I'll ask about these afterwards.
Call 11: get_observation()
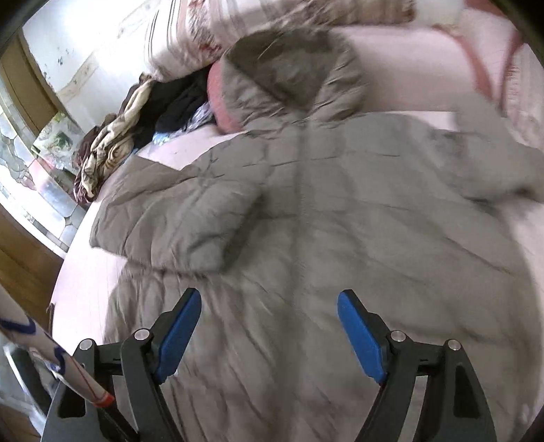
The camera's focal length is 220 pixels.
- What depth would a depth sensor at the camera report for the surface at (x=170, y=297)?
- 201 mm
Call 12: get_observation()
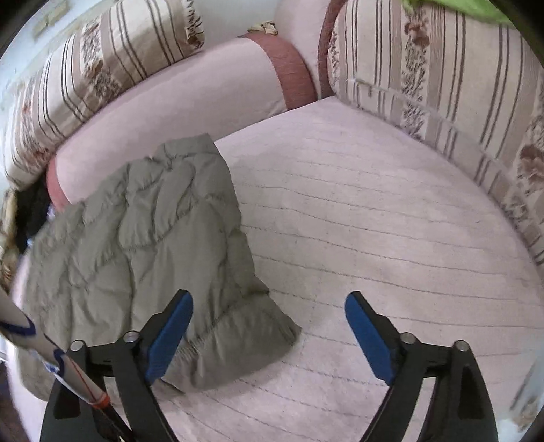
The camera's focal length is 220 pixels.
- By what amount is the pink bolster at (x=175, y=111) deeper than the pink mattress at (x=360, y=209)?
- 148 mm
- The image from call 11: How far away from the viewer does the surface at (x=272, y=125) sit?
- 368 mm
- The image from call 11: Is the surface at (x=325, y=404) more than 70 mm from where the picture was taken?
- yes
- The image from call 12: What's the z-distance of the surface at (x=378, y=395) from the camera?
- 121 mm
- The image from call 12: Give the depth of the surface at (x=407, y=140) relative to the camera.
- 326 mm
